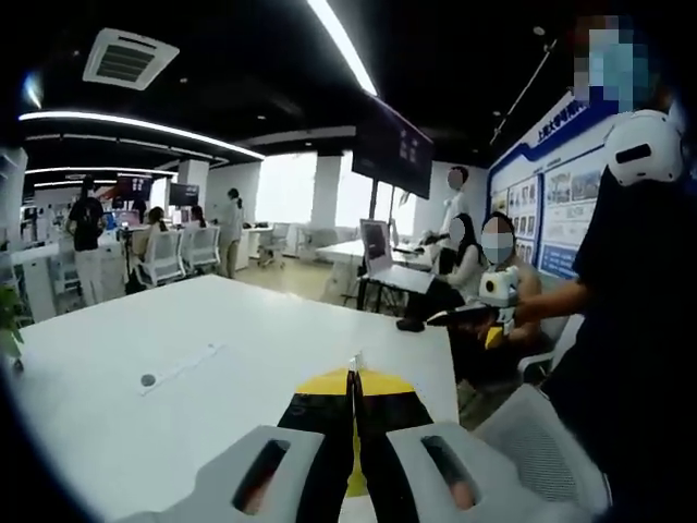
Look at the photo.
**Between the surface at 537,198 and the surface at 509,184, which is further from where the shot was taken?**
The surface at 509,184.

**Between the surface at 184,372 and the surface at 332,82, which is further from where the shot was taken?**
The surface at 332,82.

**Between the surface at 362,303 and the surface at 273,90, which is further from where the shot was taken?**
The surface at 273,90.

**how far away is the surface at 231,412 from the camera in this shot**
Roughly 0.3 m.

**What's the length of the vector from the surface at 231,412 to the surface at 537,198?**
Roughly 2.9 m.

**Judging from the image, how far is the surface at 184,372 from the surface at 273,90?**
Roughly 3.5 m.

